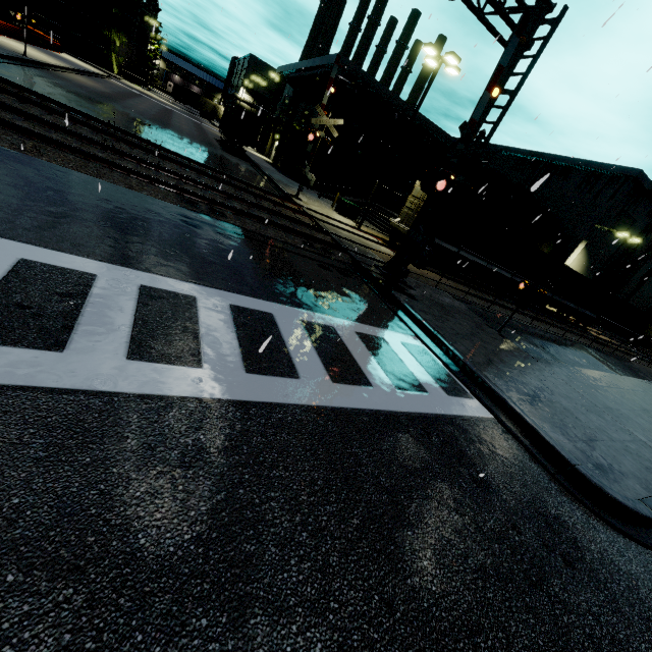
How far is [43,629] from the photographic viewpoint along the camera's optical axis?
1791 millimetres

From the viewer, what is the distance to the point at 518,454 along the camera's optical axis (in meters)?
5.76

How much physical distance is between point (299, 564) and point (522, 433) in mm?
5544

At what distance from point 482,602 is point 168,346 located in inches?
171

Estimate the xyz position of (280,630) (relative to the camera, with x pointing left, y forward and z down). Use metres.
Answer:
(0.31, 2.24, 2.09)

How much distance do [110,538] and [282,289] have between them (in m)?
5.72

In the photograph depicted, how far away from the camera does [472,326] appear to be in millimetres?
11617

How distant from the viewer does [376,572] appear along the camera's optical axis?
2873mm

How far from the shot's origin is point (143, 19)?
186 feet

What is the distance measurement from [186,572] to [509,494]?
4.39 metres

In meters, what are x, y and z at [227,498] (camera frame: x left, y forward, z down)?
(0.86, 2.85, 1.51)

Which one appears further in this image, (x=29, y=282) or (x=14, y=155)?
(x=14, y=155)

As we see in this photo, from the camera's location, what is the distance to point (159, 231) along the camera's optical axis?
7.19 meters

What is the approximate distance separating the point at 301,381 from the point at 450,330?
21.6 ft

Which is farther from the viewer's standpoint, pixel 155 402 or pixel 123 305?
pixel 123 305

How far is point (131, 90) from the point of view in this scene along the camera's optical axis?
44.8 meters

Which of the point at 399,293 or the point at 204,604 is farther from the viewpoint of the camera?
the point at 399,293

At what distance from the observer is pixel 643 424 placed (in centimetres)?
1043

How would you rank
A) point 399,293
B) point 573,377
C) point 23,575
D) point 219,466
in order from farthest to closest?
point 573,377
point 399,293
point 219,466
point 23,575

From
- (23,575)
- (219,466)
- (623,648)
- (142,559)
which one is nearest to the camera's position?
(23,575)

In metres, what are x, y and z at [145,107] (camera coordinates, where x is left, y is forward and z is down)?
(17.38, 31.33, -21.00)

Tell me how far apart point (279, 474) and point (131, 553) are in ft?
4.46

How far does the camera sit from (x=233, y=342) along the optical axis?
191 inches
